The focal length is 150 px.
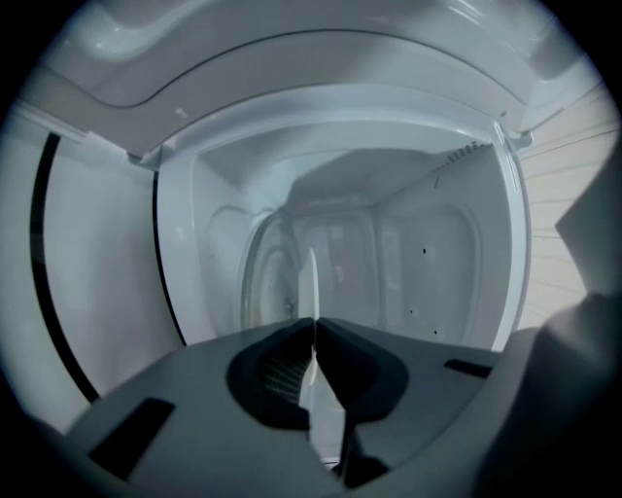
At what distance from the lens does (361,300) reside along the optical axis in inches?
12.09

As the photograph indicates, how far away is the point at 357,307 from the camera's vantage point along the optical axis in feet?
1.01

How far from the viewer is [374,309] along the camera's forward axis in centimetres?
30.6
